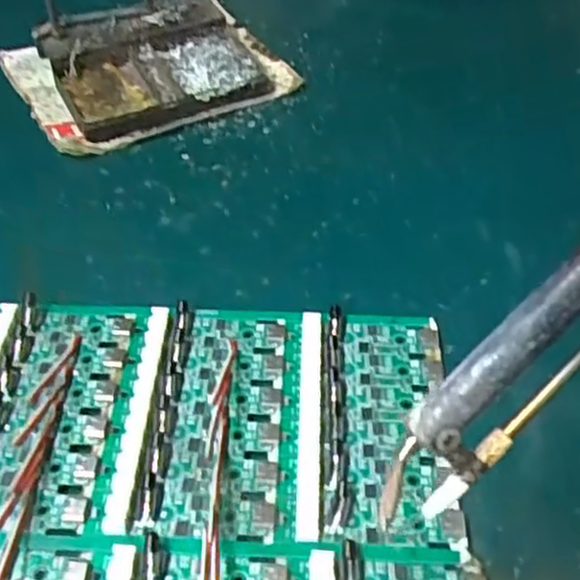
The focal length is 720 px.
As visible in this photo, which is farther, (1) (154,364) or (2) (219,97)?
(2) (219,97)

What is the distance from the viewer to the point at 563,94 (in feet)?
1.56

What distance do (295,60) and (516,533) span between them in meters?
0.31

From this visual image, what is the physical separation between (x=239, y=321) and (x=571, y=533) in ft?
0.49

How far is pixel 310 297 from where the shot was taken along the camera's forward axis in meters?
0.32

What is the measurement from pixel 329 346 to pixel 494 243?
0.10 metres

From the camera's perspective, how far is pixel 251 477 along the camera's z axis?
0.840 feet

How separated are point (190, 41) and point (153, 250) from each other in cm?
16.8

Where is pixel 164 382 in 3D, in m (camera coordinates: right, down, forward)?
(-0.048, 0.036, 0.277)

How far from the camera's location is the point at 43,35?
42.3 centimetres

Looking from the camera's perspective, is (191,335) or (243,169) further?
(243,169)

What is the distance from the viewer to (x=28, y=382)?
0.28 m

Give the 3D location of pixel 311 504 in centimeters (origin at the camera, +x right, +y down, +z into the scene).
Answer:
(0.7, 7.3, 24.7)

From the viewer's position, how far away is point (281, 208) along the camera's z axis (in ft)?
1.18

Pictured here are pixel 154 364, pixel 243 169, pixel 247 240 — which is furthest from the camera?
pixel 243 169

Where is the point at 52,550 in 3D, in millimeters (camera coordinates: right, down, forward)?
(-77, 85, 238)

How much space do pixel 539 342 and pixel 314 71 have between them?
303 mm

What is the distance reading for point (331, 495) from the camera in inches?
9.84

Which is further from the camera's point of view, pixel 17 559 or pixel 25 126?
pixel 25 126

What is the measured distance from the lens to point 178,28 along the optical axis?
437 millimetres

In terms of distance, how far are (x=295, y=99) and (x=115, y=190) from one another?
0.412ft

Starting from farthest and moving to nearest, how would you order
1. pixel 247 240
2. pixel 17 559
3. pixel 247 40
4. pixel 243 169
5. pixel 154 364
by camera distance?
1. pixel 247 40
2. pixel 243 169
3. pixel 247 240
4. pixel 154 364
5. pixel 17 559

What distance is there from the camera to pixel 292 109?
41.9 centimetres
